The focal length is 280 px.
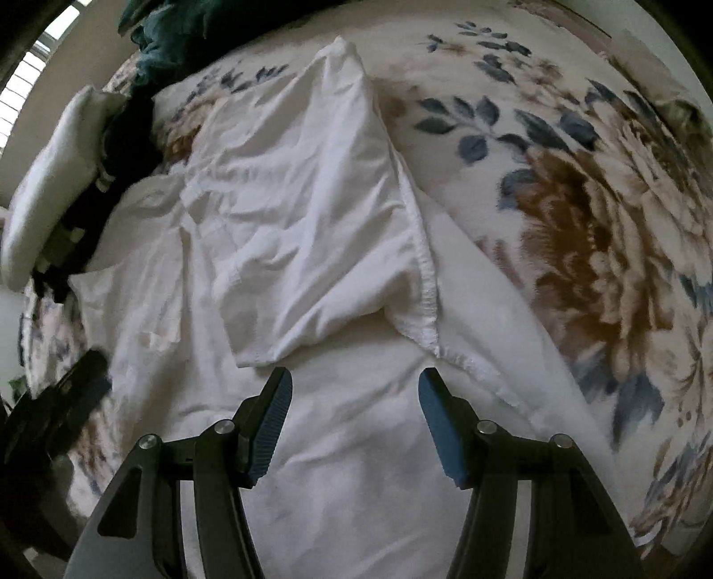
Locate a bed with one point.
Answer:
[579,186]

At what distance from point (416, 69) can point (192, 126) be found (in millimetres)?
293

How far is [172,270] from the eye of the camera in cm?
21.7

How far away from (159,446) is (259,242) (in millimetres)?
118

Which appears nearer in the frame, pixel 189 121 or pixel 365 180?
pixel 365 180

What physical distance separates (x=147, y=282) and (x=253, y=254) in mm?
182

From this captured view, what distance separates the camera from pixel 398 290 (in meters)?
0.121

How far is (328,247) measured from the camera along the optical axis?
0.128 metres

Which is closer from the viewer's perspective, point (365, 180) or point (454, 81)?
point (365, 180)

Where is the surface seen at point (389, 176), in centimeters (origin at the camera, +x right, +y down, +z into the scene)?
(1.7, -6.4, 13.1)

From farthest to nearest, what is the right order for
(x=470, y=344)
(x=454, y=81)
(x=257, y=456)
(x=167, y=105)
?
(x=167, y=105) > (x=454, y=81) > (x=470, y=344) > (x=257, y=456)

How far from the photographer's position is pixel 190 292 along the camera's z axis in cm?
20.3

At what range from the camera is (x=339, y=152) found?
13.6cm

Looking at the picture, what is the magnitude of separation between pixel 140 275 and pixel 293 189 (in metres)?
0.219

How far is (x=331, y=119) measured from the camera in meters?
0.151

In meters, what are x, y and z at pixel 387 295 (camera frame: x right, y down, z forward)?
(0.014, -0.002, 0.121)

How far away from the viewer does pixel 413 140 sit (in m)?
0.193

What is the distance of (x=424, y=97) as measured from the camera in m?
0.202
